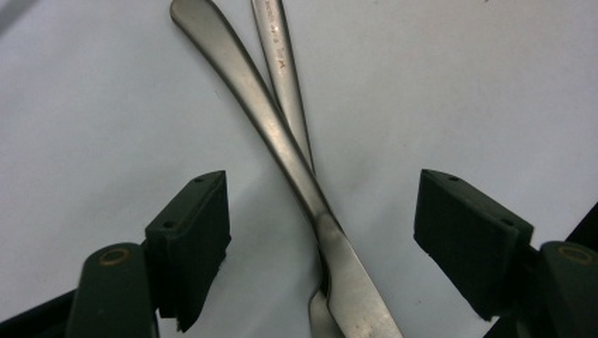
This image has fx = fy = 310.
The crossed steel handles at (x=282, y=141) lies at roughly 13.0cm from the camera.
For point (x=229, y=107) versus point (x=141, y=262), the deeper object is point (x=229, y=107).
The distance between the lens and point (x=515, y=271) is 6.8cm.
